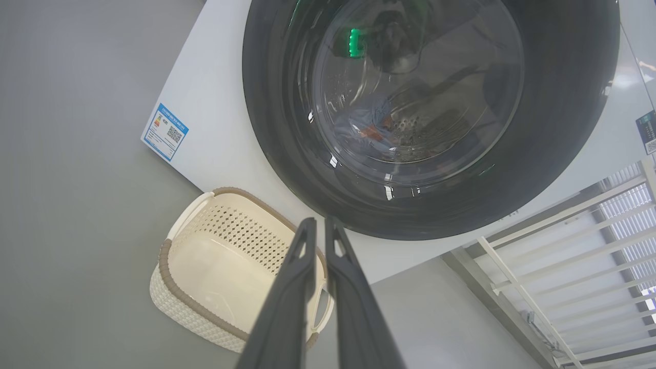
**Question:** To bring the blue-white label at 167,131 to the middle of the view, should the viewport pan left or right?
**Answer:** left

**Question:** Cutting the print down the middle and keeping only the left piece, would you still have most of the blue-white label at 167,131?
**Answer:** yes

